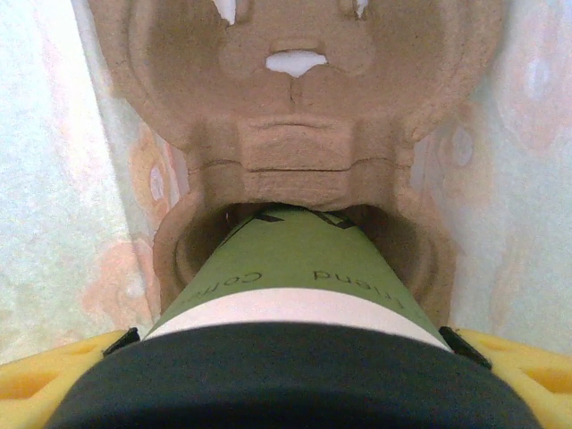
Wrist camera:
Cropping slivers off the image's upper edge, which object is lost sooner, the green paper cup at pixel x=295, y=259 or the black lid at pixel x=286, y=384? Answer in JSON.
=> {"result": "the green paper cup"}
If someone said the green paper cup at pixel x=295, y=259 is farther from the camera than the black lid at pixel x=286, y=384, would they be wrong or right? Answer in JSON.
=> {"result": "right"}
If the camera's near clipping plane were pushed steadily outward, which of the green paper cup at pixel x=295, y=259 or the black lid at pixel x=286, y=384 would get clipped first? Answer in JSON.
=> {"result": "the black lid"}
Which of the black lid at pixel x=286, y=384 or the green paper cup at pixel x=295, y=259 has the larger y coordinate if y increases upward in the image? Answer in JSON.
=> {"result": "the green paper cup"}
